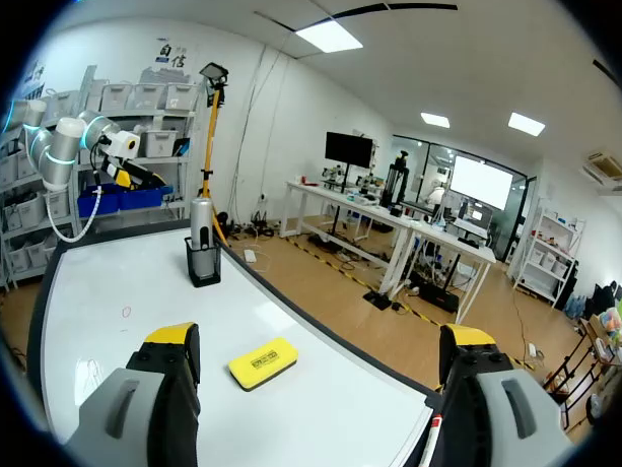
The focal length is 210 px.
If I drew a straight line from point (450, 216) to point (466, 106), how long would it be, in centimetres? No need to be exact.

The distance is about 205 cm.

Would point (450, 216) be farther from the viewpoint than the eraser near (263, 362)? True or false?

true

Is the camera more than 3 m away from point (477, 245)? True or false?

false

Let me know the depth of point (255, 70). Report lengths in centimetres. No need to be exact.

It's about 216 cm away.

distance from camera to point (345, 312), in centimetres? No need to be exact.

Somewhere near 163 cm.

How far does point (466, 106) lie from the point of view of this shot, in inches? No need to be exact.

94 in, roughly.

